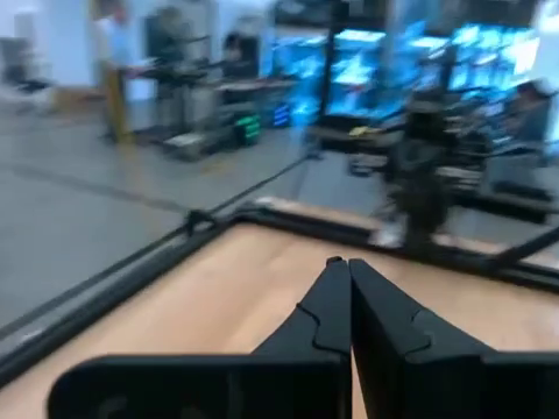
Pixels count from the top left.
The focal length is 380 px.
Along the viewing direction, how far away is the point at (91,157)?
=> 433.5 cm.
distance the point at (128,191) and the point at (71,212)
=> 55.3 cm.
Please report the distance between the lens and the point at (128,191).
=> 340.4 cm.
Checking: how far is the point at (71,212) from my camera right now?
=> 293.4 cm.
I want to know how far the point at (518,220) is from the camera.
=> 90.8 cm.
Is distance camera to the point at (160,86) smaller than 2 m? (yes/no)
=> No.
